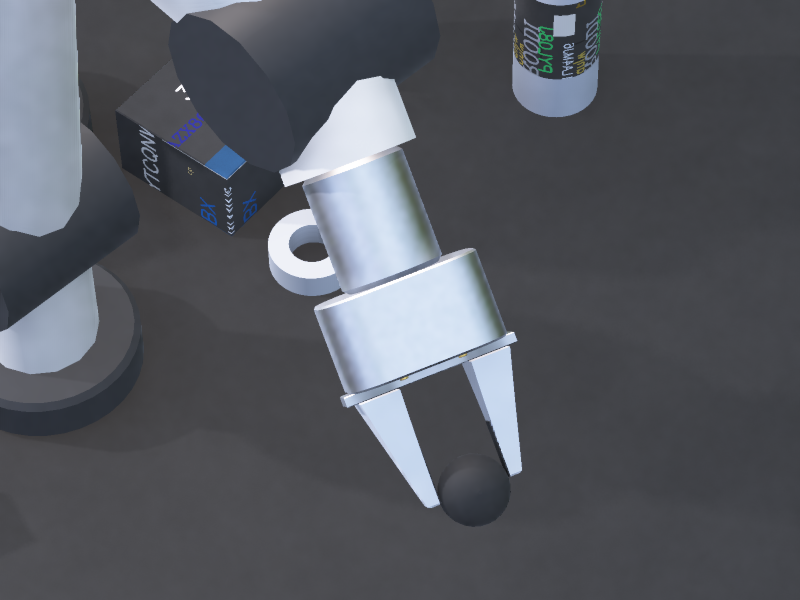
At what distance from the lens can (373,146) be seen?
1.709 m

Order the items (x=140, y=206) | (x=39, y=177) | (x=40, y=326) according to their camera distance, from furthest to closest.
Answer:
(x=140, y=206) → (x=40, y=326) → (x=39, y=177)

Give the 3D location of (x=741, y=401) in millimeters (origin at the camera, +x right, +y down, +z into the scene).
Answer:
(223, 66, 2110)

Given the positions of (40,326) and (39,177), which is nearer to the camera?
(39,177)

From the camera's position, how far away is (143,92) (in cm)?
219.5

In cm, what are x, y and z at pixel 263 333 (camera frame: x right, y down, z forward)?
(-9.1, 2.2, 214.8)

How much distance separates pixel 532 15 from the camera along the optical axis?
7.170ft

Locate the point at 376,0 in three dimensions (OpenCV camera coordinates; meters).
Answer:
(-0.012, -0.158, 1.706)

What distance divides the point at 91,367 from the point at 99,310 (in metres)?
0.046

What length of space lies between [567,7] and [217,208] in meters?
0.272

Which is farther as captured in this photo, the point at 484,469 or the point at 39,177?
the point at 39,177

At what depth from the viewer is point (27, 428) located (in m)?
2.088

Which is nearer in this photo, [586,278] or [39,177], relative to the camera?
[39,177]

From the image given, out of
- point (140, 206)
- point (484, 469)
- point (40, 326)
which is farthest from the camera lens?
point (140, 206)

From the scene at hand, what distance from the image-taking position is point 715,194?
87.24 inches

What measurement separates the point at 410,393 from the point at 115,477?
0.658 feet

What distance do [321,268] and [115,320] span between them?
14.5 cm

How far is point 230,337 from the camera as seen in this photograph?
7.041 feet

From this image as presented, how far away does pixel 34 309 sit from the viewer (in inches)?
80.05

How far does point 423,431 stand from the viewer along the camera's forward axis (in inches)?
82.61

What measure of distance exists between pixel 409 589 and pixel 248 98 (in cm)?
43.9

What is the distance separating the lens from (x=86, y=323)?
207.8cm

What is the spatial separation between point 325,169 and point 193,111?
48.9 centimetres
